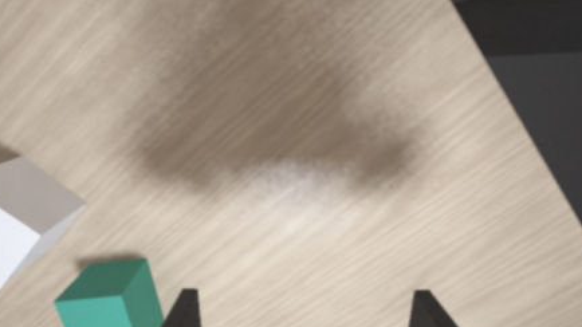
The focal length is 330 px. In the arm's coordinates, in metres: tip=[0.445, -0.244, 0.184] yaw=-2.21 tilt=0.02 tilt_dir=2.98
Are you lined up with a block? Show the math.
Block: pixel (110, 312)
Going straight down, the gripper lands at: (293, 210)
Error right in the picture ~ -0.115 m
Error up in the picture ~ -0.050 m
Picture right, in the arm's axes = (cos(yaw), sin(yaw)) = (cos(-2.21), sin(-2.21)) = (-0.597, -0.803)
Picture up, in the arm's axes = (-sin(yaw), cos(yaw)) = (0.803, -0.597)
Move = error right * picture right + error up * picture up = -0.115 * (-0.597, -0.803) + (-0.050) * (0.803, -0.597) = (0.029, 0.122) m
New position = tip + move = (0.445, -0.244) + (0.029, 0.122) = (0.474, -0.122) m
Length of the move = sqrt(0.029**2 + 0.122**2) = 0.125 m
Lined up (within 0.02 m)? 0.125 >= 0.02, so no
